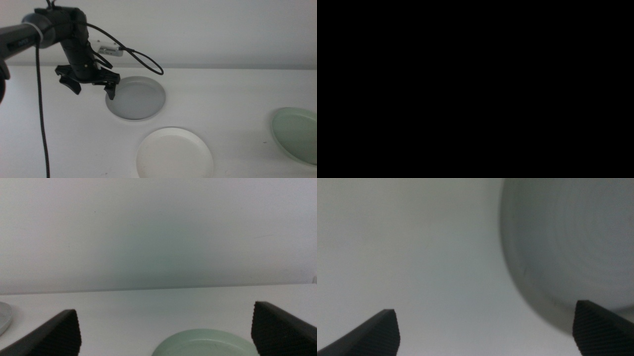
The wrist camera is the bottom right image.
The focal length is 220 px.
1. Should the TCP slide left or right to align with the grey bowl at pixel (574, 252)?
right
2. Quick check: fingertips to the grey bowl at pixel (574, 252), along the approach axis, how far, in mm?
56 millimetres
